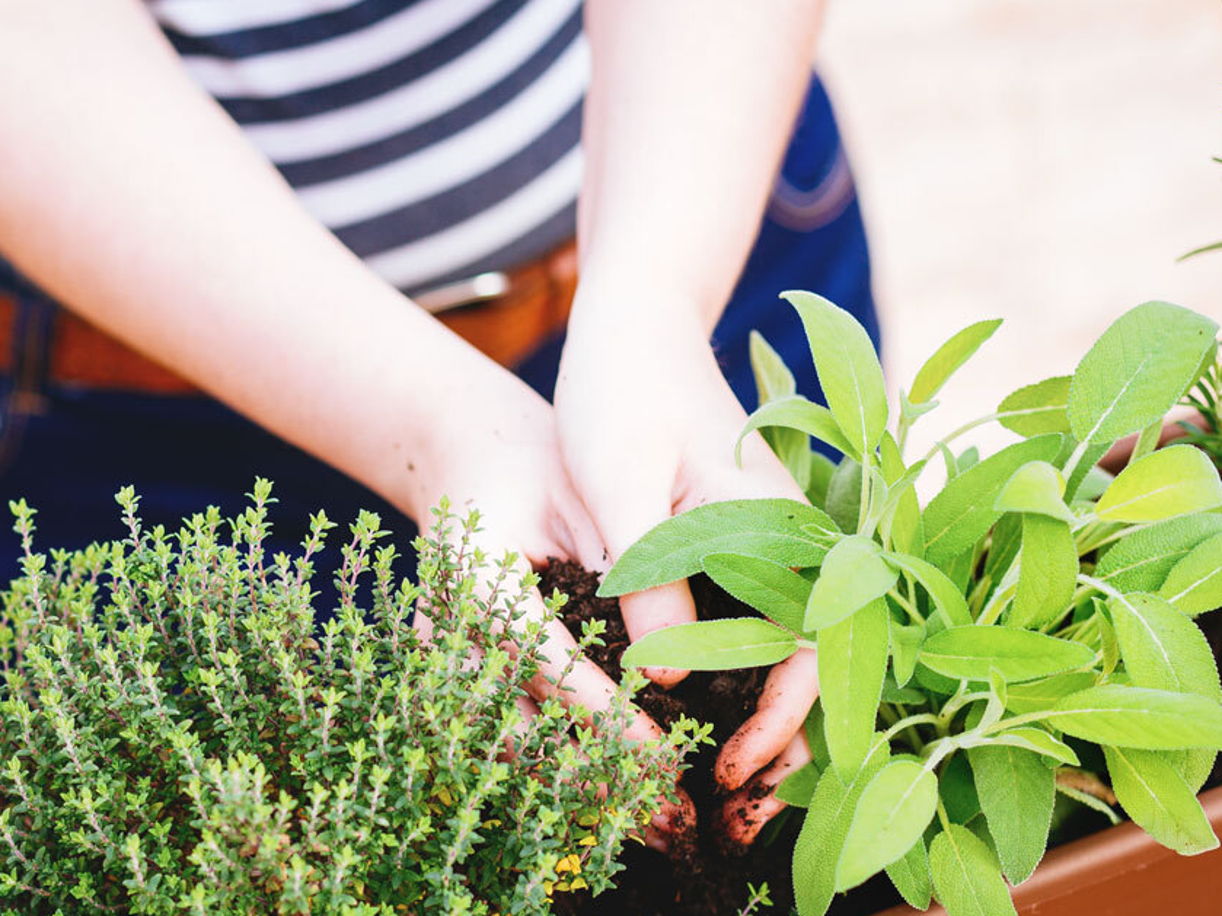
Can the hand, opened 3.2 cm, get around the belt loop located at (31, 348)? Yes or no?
yes
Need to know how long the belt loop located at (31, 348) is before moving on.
approx. 4.8 cm
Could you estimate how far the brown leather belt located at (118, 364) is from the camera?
approx. 84.7 cm
